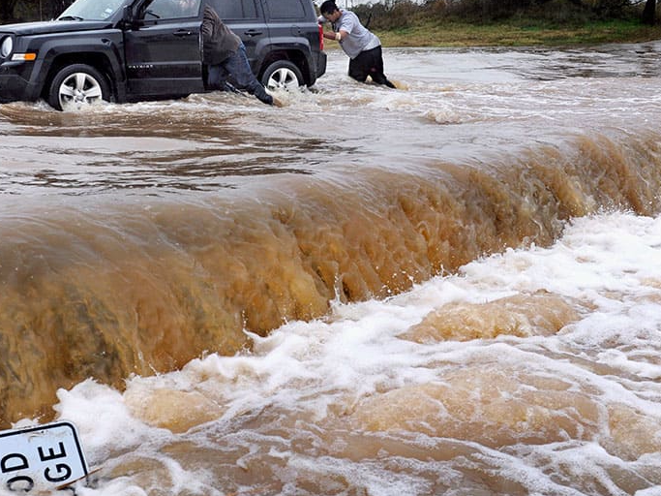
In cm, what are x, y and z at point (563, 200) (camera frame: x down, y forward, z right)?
(-41, 740, 197)

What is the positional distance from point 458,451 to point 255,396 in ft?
3.24

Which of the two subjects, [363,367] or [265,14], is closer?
[363,367]

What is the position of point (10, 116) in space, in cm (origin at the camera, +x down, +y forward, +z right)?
(-148, 939, -362)

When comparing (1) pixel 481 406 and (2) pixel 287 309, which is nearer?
(1) pixel 481 406

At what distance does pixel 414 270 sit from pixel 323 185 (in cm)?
83

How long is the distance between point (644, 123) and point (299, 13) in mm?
4917

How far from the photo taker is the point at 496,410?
375 cm

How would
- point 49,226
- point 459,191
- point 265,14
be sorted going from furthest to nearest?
point 265,14, point 459,191, point 49,226

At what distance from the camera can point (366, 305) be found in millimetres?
5130

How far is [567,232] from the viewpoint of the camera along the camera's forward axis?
719 centimetres

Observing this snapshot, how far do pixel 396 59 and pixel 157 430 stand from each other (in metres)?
24.5

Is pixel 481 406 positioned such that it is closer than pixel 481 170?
Yes

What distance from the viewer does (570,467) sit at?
3322 mm

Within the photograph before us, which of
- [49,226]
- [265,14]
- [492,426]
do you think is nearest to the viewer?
[492,426]

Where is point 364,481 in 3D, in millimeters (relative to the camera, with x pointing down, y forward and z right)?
(861, 3182, 123)

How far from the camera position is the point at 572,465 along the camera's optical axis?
11.0ft

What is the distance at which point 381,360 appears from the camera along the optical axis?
4.33m

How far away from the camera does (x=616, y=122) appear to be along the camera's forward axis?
9872mm

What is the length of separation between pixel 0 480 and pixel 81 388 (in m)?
0.76

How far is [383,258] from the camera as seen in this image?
5490mm

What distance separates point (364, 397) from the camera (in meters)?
3.90

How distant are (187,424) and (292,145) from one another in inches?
182
